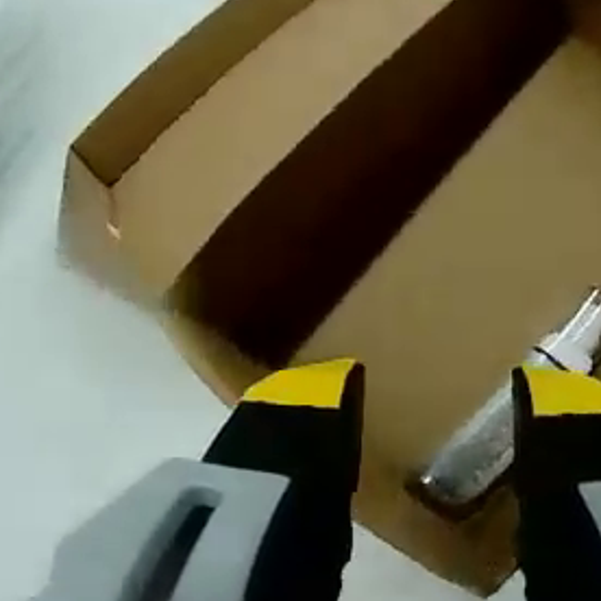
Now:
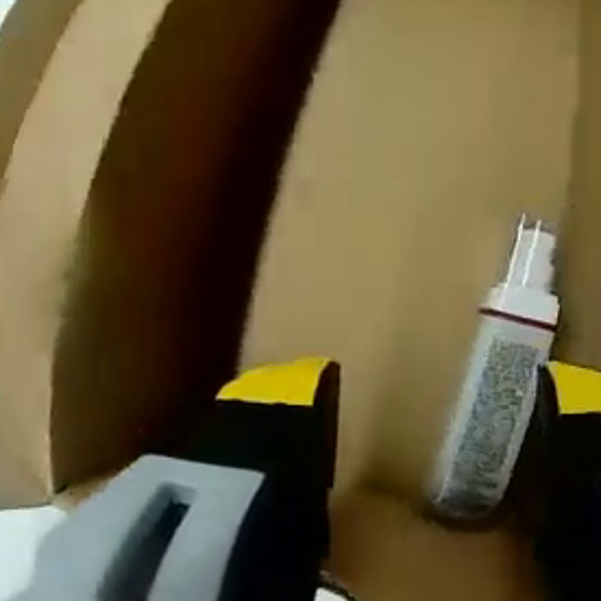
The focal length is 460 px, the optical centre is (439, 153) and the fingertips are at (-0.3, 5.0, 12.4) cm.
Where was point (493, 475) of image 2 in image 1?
[482, 471]
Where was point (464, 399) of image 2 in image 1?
[484, 411]
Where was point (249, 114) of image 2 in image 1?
[419, 147]
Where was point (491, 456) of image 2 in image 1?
[486, 456]
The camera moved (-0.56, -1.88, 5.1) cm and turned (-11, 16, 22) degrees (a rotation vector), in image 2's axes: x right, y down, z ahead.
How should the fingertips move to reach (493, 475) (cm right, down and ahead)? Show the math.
Match in image 1: (482, 471)
Lens distortion: significant, but it mostly cancels in the depth
Without the rotation = (482, 471) rotated by (11, -16, -22) degrees = (445, 341)
Disparity in y = 341 - 475 = -134 px
Pixels from centre = 341 - 153 = 188 px
Depth = (focal length * move down - pixels from centre * move ahead) / disparity = (460 * (-1.88) - 188 * 5.1) / (-134) = (-864.8 - 958.8) / (-134) = -1823.6 / (-134) = 13.6 cm
Right of the camera ~ 1.9 cm
Down from the camera ~ 11.7 cm
Offset = (right, down, depth) - fingertips = (1.9, 11.7, 13.6) - (-0.3, 5.0, 12.4) = (2.2, 6.7, 1.2) cm
Between the fingers? no
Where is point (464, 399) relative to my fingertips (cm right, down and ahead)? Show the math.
Match in image 1: (484, 411)
Lens distortion: significant, but it mostly cancels in the depth
Without the rotation = (484, 411) rotated by (11, -16, -22) degrees = (429, 296)
Disparity in y = 296 - 399 = -103 px
Pixels from centre = 296 - 153 = 143 px
Depth = (focal length * move down - pixels from centre * move ahead) / disparity = (460 * (-1.88) - 143 * 5.1) / (-103) = (-864.8 - 729.3) / (-103) = -1594.1 / (-103) = 15.5 cm
Right of the camera ~ 0.9 cm
Down from the camera ~ 9.3 cm
Offset = (right, down, depth) - fingertips = (0.9, 9.3, 15.5) - (-0.3, 5.0, 12.4) = (1.2, 4.3, 3.1) cm
Between the fingers? no
